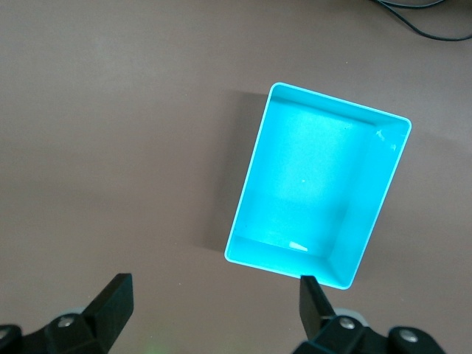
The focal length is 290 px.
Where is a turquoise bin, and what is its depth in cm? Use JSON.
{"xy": [327, 154], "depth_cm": 57.3}
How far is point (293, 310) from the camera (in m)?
0.645
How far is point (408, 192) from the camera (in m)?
0.589
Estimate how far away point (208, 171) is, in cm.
58.5
